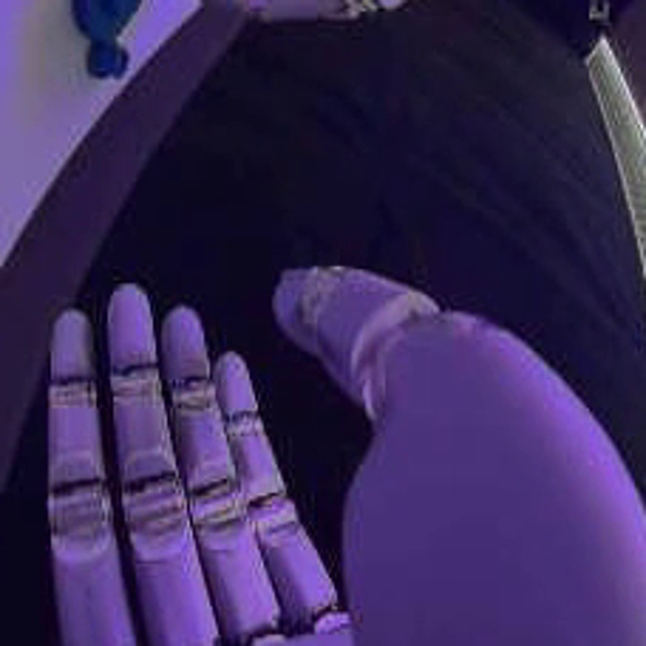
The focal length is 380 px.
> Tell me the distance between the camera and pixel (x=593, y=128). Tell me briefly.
Roughly 1.90 m.
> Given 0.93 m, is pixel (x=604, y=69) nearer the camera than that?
no
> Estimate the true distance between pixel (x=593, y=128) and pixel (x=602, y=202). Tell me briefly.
Somewhere around 0.56 m.
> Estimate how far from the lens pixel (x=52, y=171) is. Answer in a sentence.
I'd say 0.20 m.
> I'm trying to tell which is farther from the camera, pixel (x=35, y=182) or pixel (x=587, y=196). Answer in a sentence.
It would be pixel (x=587, y=196).
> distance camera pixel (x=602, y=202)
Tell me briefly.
Somewhere near 1.65 m.
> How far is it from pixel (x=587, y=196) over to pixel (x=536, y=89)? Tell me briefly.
0.51 m
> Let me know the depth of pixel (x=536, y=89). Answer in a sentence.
The camera is 1.66 m from pixel (x=536, y=89).
